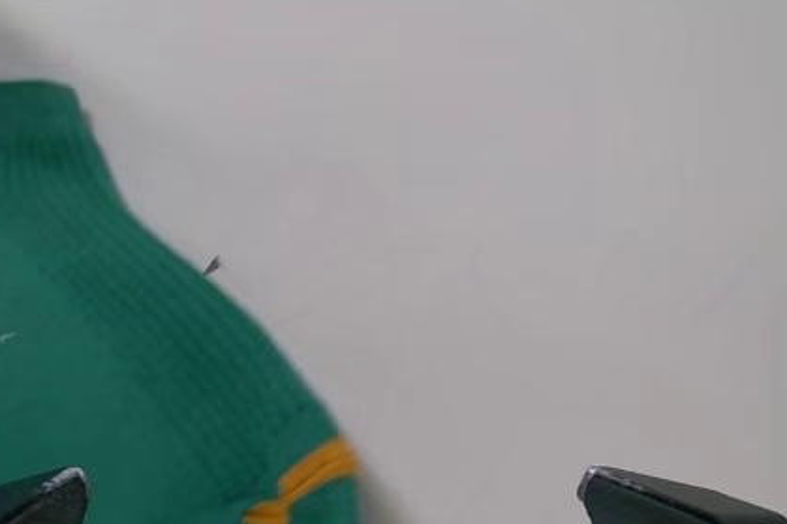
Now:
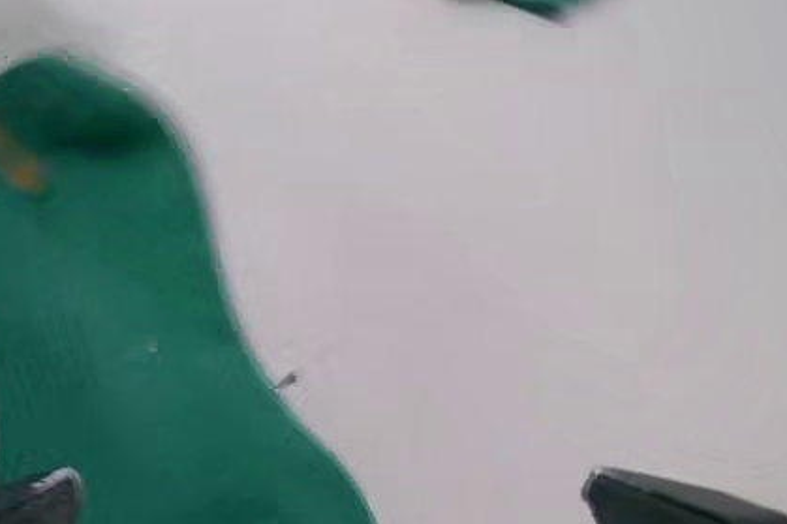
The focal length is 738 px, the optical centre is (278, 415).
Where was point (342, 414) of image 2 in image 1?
[269, 285]
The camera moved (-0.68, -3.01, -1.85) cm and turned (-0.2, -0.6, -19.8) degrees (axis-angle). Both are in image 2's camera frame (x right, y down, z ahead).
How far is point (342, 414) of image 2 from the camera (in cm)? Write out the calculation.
In image 1: (269, 285)
Lens distortion: small
With the camera's turn undone = (269, 285) rotated by (0.2, 0.6, 19.8) degrees = (322, 288)
Parallax in y = 288 - 414 = -126 px
Pixels from centre = 288 - 415 = -127 px
Depth = (focal length · move down - pixels from centre · move ahead) / parallax = (738 · (-3.01) - (-127) · (-1.85)) / (-126) = (-2221.38 - 234.95) / (-126) = -2456.33 / (-126) = 19.5 cm
